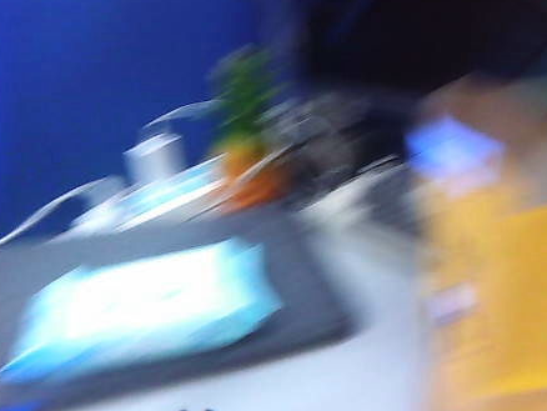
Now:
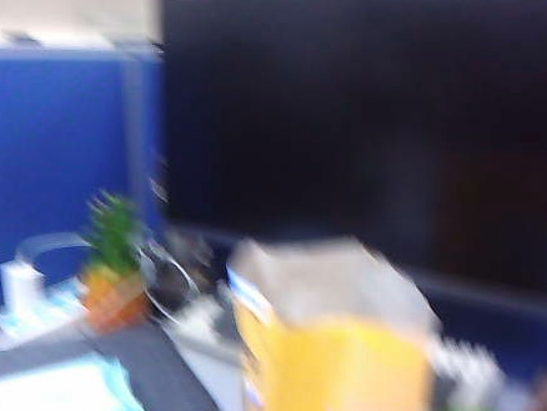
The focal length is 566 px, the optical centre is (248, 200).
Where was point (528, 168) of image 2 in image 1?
out of view
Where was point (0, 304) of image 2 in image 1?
[132, 181]
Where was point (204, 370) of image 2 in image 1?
[343, 257]
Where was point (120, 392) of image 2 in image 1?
[238, 282]
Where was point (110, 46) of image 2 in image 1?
out of view
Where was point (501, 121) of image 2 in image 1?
out of view
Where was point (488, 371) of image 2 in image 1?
out of view
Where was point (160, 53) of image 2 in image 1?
out of view
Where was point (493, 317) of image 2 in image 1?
out of view
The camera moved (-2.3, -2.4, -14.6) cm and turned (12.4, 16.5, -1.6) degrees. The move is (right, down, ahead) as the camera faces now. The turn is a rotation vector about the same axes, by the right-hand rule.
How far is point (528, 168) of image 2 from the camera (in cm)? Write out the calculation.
Same point in image 1: out of view, so can't triangulate
Depth by eye ≈ 56.0 cm
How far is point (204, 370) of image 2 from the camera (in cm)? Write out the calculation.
Same point in image 1: (343, 257)
Lens distortion: small
Corrected for the turn = (343, 257) rotated by (-12.4, -16.5, 1.6) degrees = (175, 386)
Parallax in x = 175 − 204 = -29 px
Pixels from centre = 175 − 248 = -73 px
Depth = (focal length × move right − pixels from centre × move ahead) ÷ parallax = (566 × (-2.3) − (-73) × (-14.6)) ÷ (-29) = (-1301.8 − 1065.8) ÷ (-29) = -2367.6 ÷ (-29) = 81.6 cm
